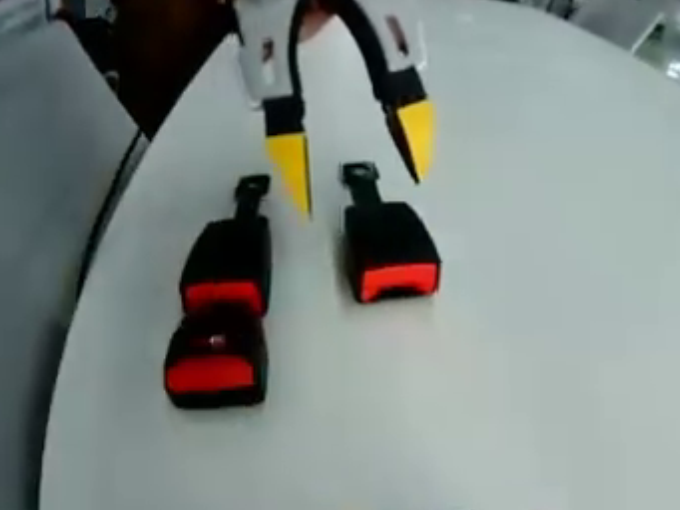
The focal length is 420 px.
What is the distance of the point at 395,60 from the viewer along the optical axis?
217 mm

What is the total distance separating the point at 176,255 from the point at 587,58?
98.6cm

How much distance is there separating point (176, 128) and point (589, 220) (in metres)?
0.435

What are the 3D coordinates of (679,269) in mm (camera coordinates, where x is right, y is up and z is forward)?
(277, 1, 268)

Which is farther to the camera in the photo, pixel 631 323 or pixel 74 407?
pixel 631 323

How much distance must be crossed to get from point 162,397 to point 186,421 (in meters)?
0.022

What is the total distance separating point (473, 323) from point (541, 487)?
10.2 centimetres

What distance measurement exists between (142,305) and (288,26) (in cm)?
18.6

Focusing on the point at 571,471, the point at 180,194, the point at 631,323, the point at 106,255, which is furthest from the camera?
the point at 180,194

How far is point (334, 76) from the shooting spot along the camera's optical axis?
0.548 metres

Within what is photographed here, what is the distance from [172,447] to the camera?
183mm

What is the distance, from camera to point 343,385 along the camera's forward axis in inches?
8.11

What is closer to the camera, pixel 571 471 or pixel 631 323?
pixel 571 471

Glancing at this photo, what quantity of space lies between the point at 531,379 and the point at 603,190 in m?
0.248

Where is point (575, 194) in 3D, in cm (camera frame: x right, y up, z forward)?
(20.8, 6.3, 33.9)

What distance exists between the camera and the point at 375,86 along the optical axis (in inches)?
8.99

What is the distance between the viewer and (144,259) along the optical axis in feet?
0.937

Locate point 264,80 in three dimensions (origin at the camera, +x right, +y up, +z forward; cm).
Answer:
(-4.3, 9.5, 21.2)

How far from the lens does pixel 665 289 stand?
9.86 inches

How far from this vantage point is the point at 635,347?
214 mm

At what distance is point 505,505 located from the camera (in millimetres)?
154

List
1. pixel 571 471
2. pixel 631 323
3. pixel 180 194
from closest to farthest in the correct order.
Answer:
pixel 571 471 < pixel 631 323 < pixel 180 194

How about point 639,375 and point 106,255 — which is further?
point 106,255
